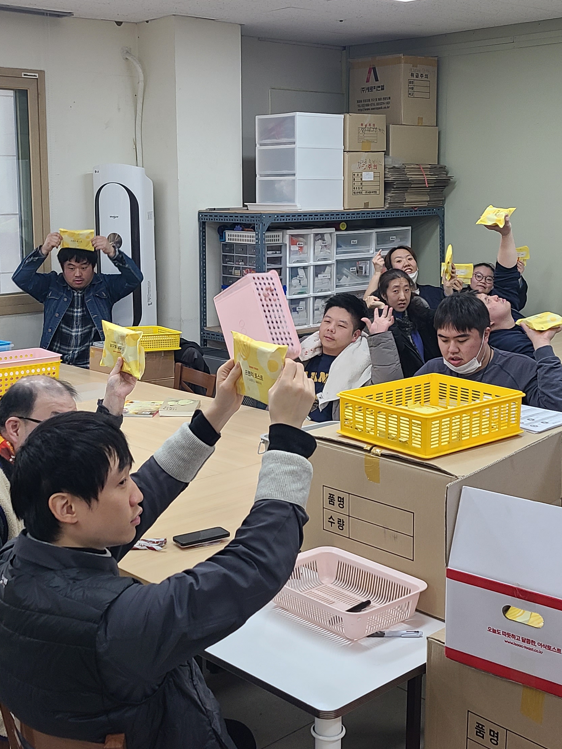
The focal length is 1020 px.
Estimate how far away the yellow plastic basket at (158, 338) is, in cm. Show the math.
Opposite edges: (130, 326), (178, 348)
Physical span ≈ 30.4 cm
Apparent span = √((178 - 130)² + (348 - 326)²) = 53 px
Distance from the camera = focal length × physical span / apparent span = 1020 × 30.4 / 53 = 585.1 cm
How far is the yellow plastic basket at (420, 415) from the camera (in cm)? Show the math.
Opposite edges: (340, 413), (519, 419)
Physical span ≈ 45.2 cm
Apparent span = √((519 - 340)² + (419 - 413)²) = 179 px
Distance from the camera = focal length × physical span / apparent span = 1020 × 45.2 / 179 = 257.6 cm
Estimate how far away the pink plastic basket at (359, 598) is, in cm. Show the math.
Opposite edges: (292, 572), (411, 617)
Physical span ≈ 28.4 cm
Apparent span = √((411 - 292)² + (617 - 572)²) = 127 px
Distance from the camera = focal length × physical span / apparent span = 1020 × 28.4 / 127 = 228.1 cm
